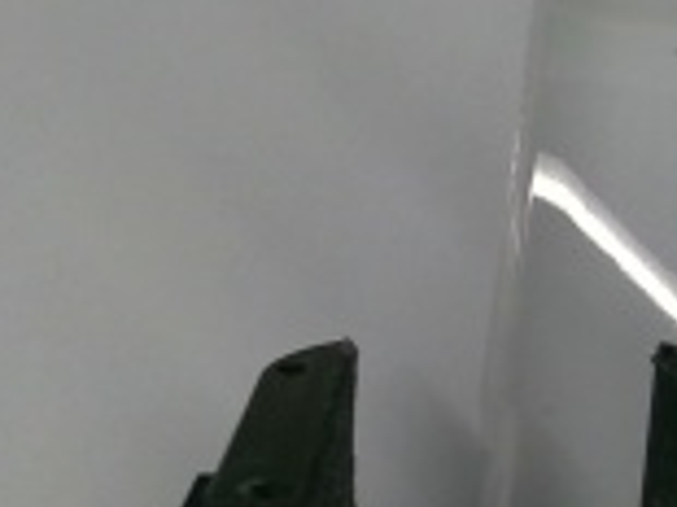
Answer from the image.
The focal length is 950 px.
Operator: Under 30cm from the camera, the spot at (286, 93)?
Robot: yep
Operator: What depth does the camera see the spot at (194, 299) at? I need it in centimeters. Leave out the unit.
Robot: 14.3
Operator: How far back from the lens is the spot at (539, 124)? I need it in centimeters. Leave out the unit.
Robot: 15.0
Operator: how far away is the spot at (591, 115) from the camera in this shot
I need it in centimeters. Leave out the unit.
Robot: 15.0
